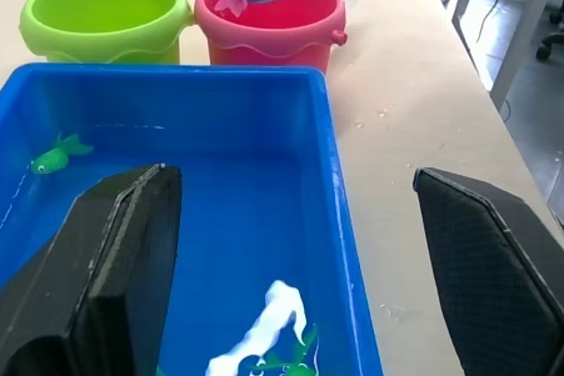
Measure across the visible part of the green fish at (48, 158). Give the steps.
Physical size ≈ 3.7 cm
Endpoints: (31, 169), (79, 141)
Apparent size = √((79 - 31)² + (169 - 141)²) = 56 px
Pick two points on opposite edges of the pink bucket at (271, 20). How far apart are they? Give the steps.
Physical size ≈ 10.9 cm
Endpoints: (195, 15), (345, 25)
Apparent size = √((345 - 195)² + (25 - 15)²) = 150 px
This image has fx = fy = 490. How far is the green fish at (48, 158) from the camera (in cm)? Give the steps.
Distance = focal length · physical size / apparent size = 490 · 3.7 / 56 = 32.4 cm
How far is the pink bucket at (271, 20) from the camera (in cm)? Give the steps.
Distance = focal length · physical size / apparent size = 490 · 10.9 / 150 = 35.6 cm
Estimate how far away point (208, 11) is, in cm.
35.2
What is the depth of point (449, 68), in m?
0.493
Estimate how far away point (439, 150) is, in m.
0.390
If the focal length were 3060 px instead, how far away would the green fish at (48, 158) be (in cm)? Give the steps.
Distance = focal length · physical size / apparent size = 3060 · 3.7 / 56 = 202.2 cm
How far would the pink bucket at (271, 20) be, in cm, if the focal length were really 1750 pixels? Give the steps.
Distance = focal length · physical size / apparent size = 1750 · 10.9 / 150 = 127.2 cm
